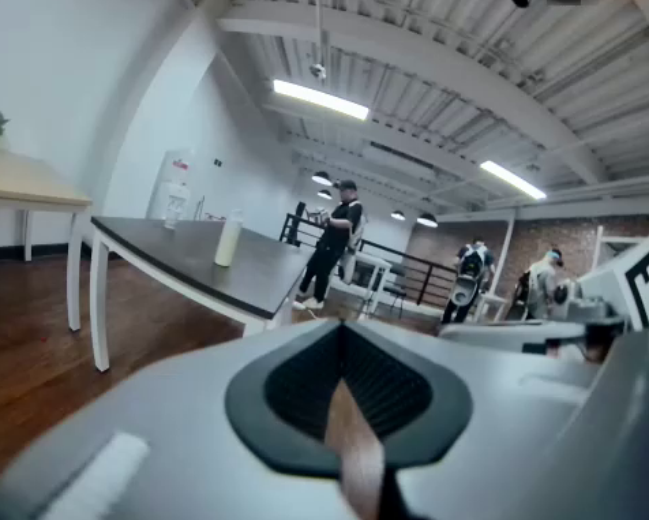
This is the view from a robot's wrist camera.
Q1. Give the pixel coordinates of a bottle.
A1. <228, 244>

